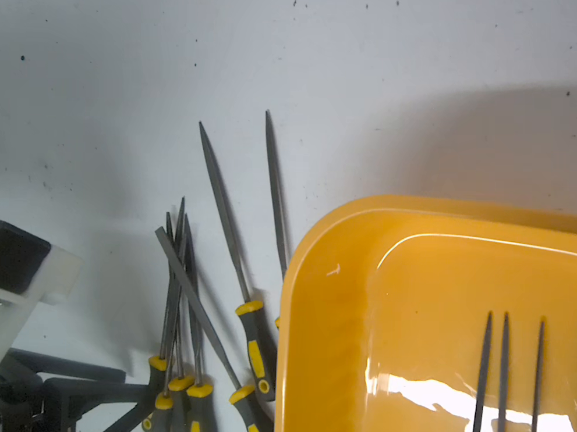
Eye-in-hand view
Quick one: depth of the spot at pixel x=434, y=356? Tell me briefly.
Around 0.193 metres.
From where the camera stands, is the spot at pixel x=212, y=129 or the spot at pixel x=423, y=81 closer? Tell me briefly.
Going with the spot at pixel x=423, y=81.
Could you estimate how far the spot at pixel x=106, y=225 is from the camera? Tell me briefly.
Depth: 0.344 metres.
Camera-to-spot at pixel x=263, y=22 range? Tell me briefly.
0.248 metres or so.
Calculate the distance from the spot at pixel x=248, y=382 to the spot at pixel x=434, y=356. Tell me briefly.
Roughly 0.136 metres in a straight line.
